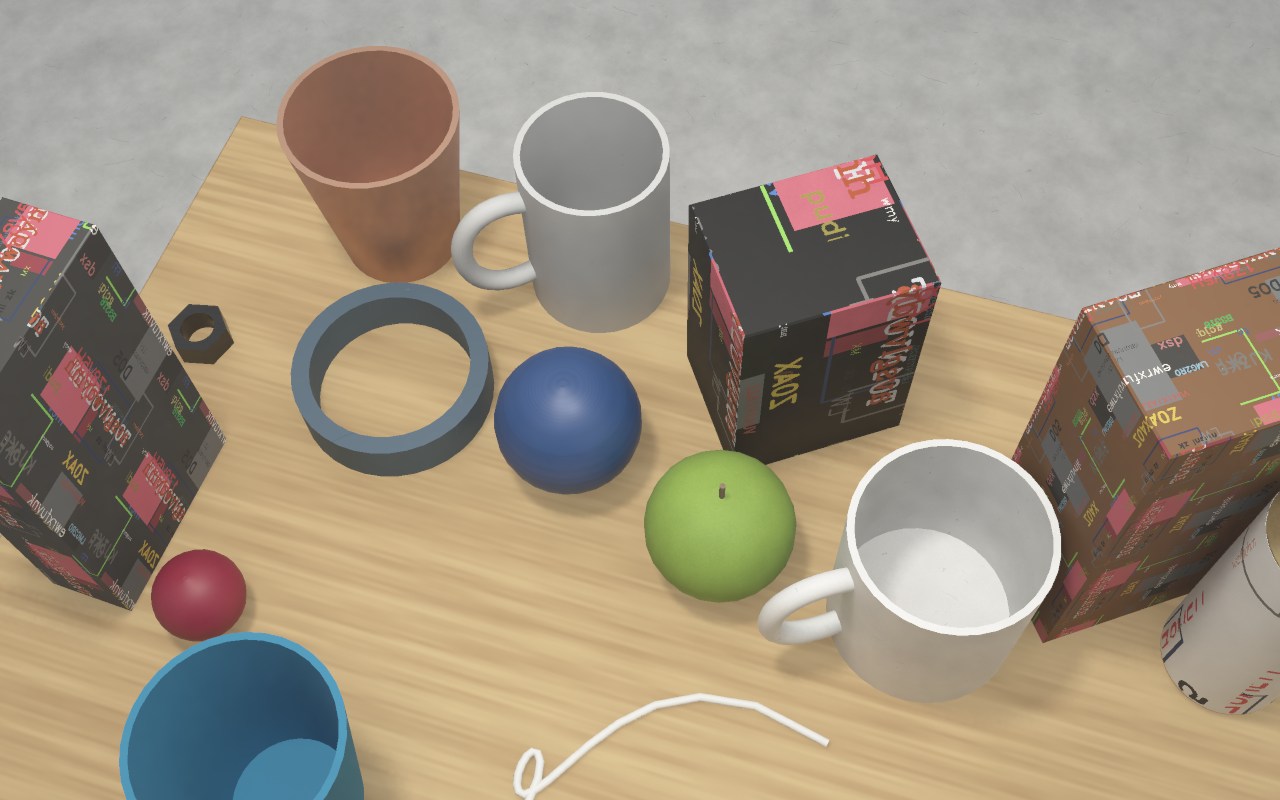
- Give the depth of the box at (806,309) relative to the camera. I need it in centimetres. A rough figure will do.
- 56 centimeters
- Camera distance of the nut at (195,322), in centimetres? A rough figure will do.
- 70 centimeters
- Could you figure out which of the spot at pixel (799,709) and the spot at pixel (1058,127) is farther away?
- The spot at pixel (1058,127)
